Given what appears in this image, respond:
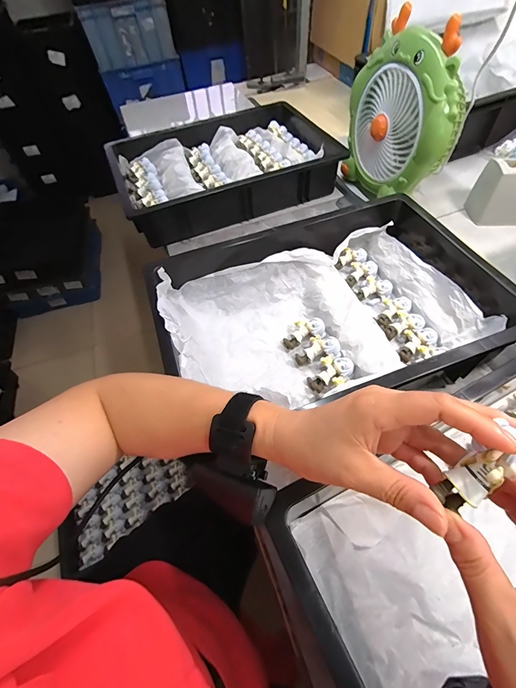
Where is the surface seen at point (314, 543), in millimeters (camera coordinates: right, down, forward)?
(57, 200, 333)

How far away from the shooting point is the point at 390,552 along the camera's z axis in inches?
12.70

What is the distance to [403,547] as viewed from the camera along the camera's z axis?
323 mm

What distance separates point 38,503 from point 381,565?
0.302 meters

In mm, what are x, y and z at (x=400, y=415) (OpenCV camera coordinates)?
(81, 40, 187)

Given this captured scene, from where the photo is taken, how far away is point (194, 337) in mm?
420

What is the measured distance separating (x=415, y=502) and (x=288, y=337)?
0.307 m

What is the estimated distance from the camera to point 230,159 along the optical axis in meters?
0.683

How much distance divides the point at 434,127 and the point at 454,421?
19.79 inches

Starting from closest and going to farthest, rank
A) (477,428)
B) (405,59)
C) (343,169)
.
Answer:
(477,428) < (405,59) < (343,169)

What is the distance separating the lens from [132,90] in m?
1.910

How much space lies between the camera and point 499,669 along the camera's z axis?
0.169 metres

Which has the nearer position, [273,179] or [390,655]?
[390,655]

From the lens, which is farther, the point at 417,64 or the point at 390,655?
the point at 417,64

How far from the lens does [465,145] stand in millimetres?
678

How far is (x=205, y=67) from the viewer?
1.793 metres

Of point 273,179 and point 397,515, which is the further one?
point 273,179

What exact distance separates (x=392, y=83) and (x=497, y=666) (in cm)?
68.7

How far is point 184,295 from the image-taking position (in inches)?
19.74

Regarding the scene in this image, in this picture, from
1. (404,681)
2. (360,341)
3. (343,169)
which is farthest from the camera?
(343,169)

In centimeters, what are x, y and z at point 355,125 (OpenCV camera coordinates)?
(18.7, -42.0, 61.9)

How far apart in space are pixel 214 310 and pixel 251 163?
1.184 feet

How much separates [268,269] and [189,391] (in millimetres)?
270
